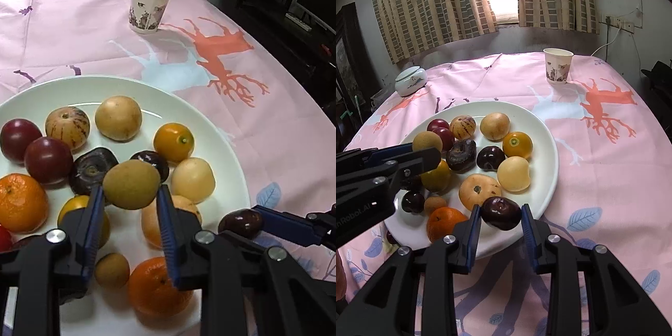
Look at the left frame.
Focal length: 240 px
<question>Under 190mm from the camera, the brown-green round fruit located at (131,183)?</question>
<answer>Yes.</answer>
<question>How far does the camera sit from the paper cup located at (150,6)? Roughly is fine. Tell me briefly.</question>
<answer>Close to 323mm.</answer>
<question>Say the depth of the white plate located at (215,148). Roughly is fine. Tell me briefly.</question>
<answer>236mm, roughly.</answer>
